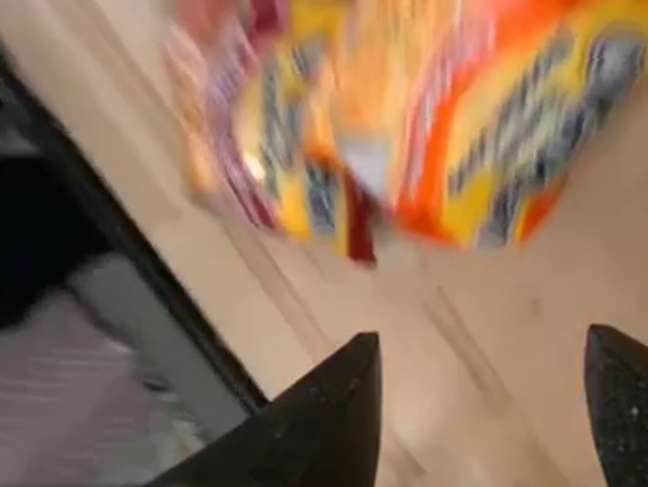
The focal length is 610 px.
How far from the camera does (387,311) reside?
0.344m

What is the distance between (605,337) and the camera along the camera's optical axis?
0.309 feet

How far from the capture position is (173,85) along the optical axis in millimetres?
346

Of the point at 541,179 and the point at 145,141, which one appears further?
the point at 145,141

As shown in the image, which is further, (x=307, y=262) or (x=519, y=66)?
(x=307, y=262)

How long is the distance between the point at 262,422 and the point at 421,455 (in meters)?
0.339

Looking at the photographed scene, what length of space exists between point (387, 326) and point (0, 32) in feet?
0.972

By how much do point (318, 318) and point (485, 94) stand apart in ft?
0.675

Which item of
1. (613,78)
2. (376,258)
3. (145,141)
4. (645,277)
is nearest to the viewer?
(613,78)

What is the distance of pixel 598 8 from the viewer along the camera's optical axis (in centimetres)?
18.7

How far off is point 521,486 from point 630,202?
19.6 centimetres

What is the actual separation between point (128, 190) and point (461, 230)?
0.843 ft

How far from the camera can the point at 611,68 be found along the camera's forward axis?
0.192 meters

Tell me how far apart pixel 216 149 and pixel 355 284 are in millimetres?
104

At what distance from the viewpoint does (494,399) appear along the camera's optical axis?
33.1cm

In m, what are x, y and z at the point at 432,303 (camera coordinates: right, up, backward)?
(0.059, -0.032, -0.325)

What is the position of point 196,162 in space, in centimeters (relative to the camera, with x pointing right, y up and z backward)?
(-6.5, 4.2, -33.5)

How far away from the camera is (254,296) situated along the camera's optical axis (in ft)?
1.311

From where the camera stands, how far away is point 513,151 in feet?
0.703

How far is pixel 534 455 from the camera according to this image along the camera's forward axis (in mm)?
333

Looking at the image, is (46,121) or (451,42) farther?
(46,121)

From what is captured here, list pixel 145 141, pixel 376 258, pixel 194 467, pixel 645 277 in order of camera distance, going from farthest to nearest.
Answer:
pixel 145 141
pixel 376 258
pixel 645 277
pixel 194 467

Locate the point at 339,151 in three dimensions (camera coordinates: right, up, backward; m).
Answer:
(0.007, 0.038, -0.257)
